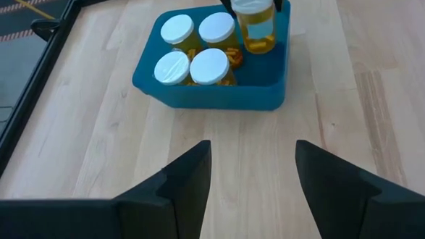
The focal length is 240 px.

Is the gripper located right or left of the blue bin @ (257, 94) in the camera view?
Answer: left
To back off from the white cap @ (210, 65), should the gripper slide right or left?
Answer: right
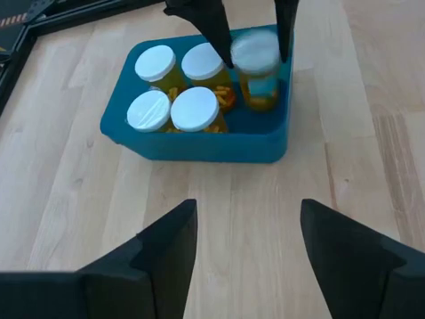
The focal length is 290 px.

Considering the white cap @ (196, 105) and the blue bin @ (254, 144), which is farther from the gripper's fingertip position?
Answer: white cap
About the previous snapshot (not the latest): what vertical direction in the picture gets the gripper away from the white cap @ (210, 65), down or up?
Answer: down
